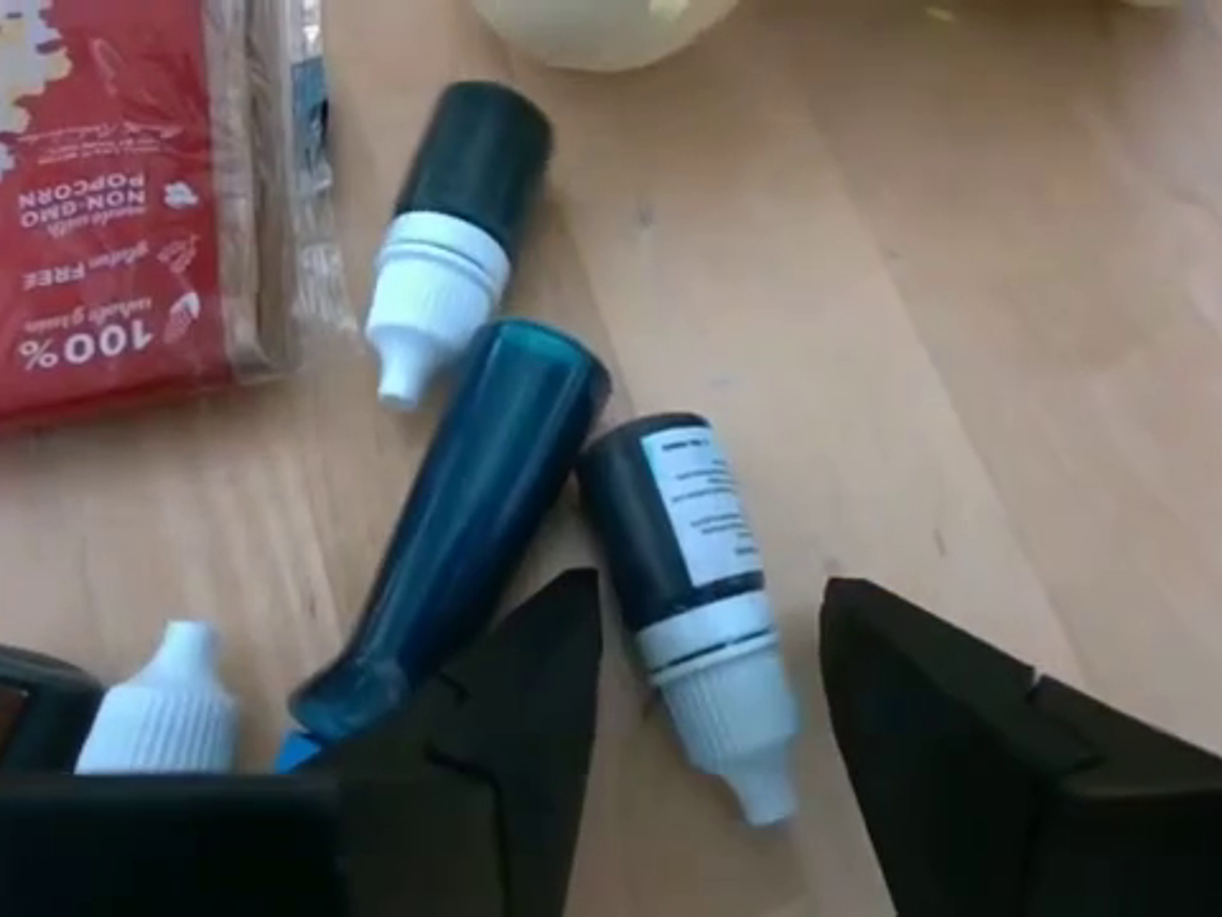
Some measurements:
### Edge to edge, how wide is the dark bottle in millimeters? Tell me briefly.
To grasp the dark bottle, the gripper must open about 17 mm.

### length the dark bottle please
Use millimeters. Tell me briefly.
At its longest, the dark bottle measures roughly 51 mm.

### Quick one: depth of the dark bottle in millimeters? Tell me briefly.
The range from the camera to the dark bottle is 97 mm.

